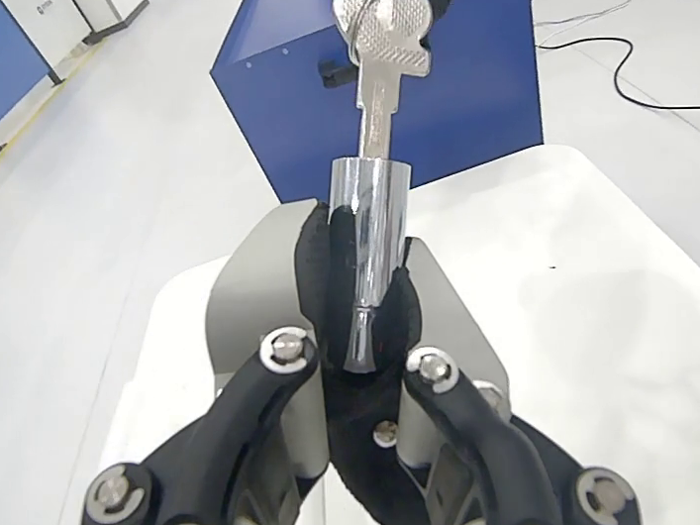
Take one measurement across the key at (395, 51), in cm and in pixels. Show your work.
Actual size ≈ 2.2 cm
Endpoints: (349, 51), (428, 51)
Apparent size = 428 - 349 = 79 px
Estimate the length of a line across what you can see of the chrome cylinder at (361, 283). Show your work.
Actual size ≈ 5.0 cm
Endpoints: (354, 370), (372, 158)
Apparent size = √((372 - 354)² + (370 - 158)²) = 213 px
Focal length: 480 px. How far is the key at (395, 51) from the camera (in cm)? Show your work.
Distance = focal length × actual size / apparent size = 480 × 2.2 / 79 = 13.4 cm
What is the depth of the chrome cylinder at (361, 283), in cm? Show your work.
Distance = focal length × actual size / apparent size = 480 × 5.0 / 213 = 11.3 cm
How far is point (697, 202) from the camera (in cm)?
122.4
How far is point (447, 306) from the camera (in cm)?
10.8
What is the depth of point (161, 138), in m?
2.71
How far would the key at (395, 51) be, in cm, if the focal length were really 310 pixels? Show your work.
Distance = focal length × actual size / apparent size = 310 × 2.2 / 79 = 8.6 cm
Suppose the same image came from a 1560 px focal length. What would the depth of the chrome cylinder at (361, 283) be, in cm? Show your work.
Distance = focal length × actual size / apparent size = 1560 × 5.0 / 213 = 36.6 cm
